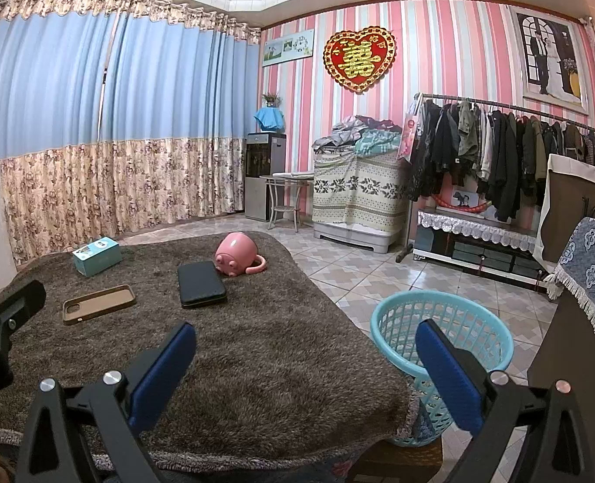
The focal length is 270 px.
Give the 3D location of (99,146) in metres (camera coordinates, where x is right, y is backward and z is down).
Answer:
(-1.778, -1.808, -0.851)

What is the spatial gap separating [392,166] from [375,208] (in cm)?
36.2

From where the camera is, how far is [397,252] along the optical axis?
2.179 meters

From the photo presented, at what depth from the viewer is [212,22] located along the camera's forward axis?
2223mm

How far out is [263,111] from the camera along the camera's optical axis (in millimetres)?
2827

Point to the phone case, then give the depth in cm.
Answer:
[99, 303], 37.2 cm

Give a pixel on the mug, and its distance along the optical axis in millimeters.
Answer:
[237,256], 508 millimeters

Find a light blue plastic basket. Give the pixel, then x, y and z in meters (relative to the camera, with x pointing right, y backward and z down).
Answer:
(467, 333), at (0.328, -0.423, 0.179)

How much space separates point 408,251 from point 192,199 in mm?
2280

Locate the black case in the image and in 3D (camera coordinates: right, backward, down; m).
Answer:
(200,284), at (-0.171, -0.447, 0.075)

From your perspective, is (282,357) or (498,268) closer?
(282,357)

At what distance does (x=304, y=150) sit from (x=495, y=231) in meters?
2.122

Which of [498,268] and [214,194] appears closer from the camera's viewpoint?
[498,268]

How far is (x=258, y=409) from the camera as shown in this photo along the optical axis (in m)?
0.233

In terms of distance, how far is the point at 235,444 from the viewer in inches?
7.66

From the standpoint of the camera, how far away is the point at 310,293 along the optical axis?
1.527 feet

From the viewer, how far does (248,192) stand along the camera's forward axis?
10.179 feet

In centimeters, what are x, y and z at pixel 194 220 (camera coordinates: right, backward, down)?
(-117.1, -288.0, -23.5)

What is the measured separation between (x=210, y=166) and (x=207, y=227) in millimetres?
709

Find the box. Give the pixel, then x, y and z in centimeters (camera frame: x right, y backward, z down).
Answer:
(97,256), at (-44.2, -47.1, 3.1)

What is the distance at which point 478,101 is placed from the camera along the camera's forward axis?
1527mm

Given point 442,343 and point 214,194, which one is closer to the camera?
point 442,343
